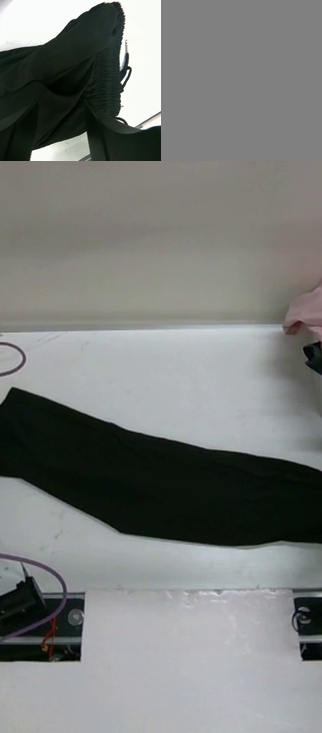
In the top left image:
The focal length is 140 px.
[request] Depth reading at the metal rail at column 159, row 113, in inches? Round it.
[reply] 10 inches
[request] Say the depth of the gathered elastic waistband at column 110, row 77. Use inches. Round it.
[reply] 8 inches
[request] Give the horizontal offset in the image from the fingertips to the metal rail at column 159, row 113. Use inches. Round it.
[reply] 7 inches right
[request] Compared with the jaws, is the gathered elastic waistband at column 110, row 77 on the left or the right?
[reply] Right
